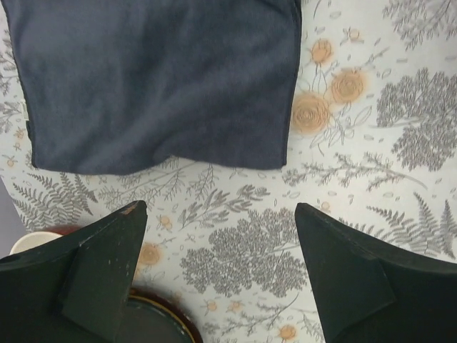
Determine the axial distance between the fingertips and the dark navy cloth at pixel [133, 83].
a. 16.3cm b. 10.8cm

a

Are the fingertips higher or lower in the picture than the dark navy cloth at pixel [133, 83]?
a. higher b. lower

b

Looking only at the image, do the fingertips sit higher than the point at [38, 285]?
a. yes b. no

a

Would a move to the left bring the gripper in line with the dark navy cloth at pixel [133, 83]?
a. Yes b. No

a

